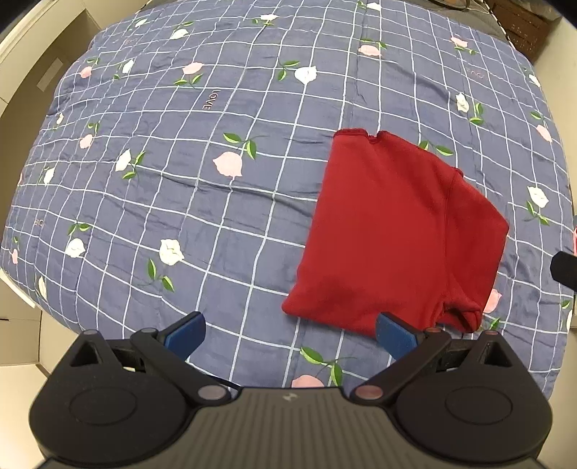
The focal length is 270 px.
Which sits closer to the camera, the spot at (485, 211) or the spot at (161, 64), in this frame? the spot at (485, 211)
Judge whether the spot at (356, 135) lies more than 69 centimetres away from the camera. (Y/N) N.
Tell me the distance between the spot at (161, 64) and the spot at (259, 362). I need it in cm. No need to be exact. 68 centimetres or so.
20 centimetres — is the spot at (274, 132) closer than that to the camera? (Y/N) N.
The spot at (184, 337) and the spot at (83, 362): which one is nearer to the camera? The closer one is the spot at (83, 362).
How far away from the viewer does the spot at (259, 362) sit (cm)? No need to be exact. Its depth is about 33 centimetres.
